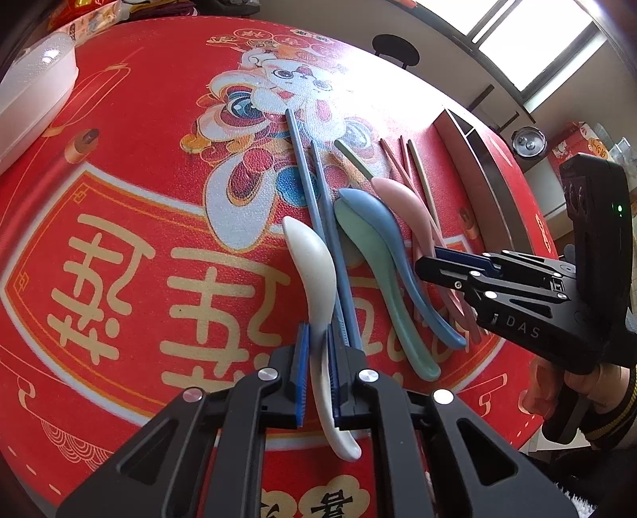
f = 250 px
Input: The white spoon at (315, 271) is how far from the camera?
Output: 11.8 cm.
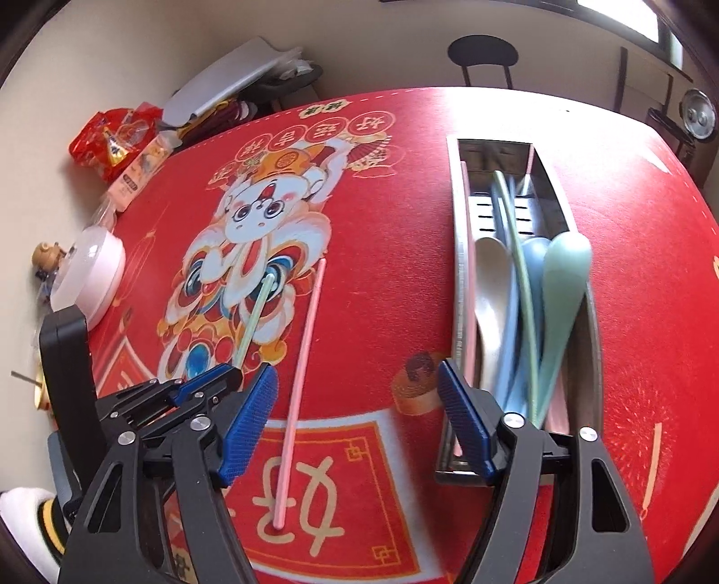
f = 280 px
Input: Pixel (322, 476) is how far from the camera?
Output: 16.4 cm.
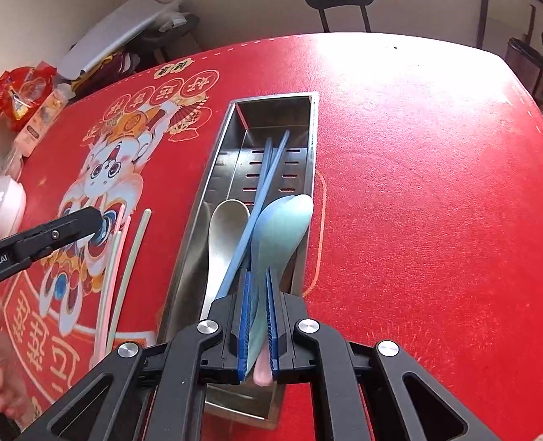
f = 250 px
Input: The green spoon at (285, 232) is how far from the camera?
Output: 16.2 cm.
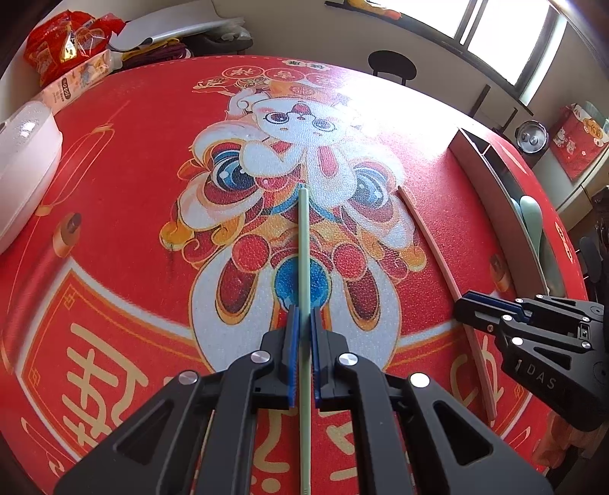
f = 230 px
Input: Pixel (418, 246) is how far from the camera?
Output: 17.4 cm.
